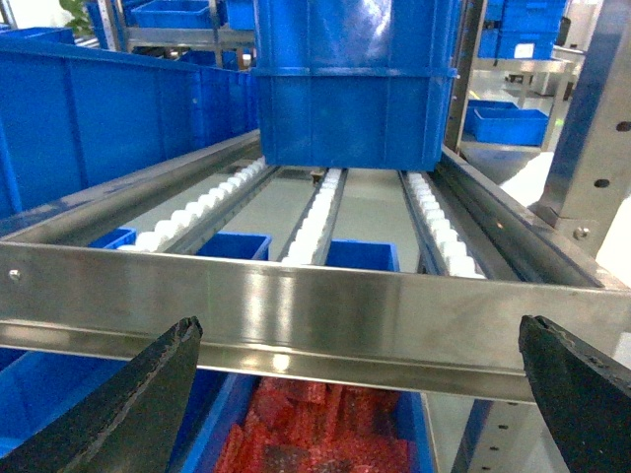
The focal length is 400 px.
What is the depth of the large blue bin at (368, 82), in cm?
67.4
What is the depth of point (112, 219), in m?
0.432
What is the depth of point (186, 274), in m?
0.281
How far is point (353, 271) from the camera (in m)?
0.263
